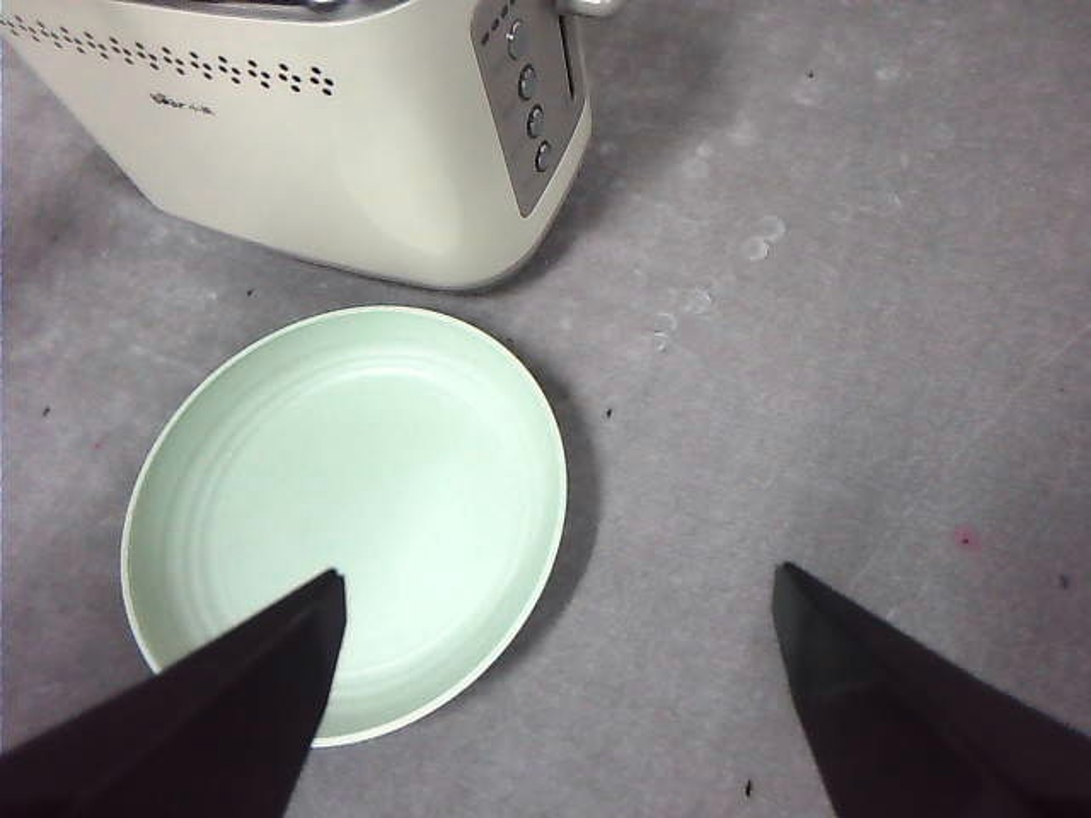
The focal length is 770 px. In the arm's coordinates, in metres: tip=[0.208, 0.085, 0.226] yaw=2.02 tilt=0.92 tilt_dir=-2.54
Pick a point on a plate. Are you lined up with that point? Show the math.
Plate: pixel (343, 513)
Spot straight below the gripper: (659, 754)
Offset right in the picture ~ -0.139 m
Offset up in the picture ~ 0.104 m
Picture right, in the arm's axes = (cos(yaw), sin(yaw)) = (cos(2.02), sin(2.02)) = (-0.434, 0.901)
Picture up, in the arm's axes = (-sin(yaw), cos(yaw)) = (-0.901, -0.434)
Move = offset right * picture right + offset up * picture up = -0.139 * (-0.434, 0.901) + 0.104 * (-0.901, -0.434) = (-0.033, -0.170) m
Target = tip + move = (0.208, 0.085) + (-0.033, -0.170) = (0.175, -0.085) m
Distance to move = sqrt((-0.033)**2 + (-0.170)**2) = 0.173 m
Lined up (within 0.02 m)? 0.173 >= 0.02, so no
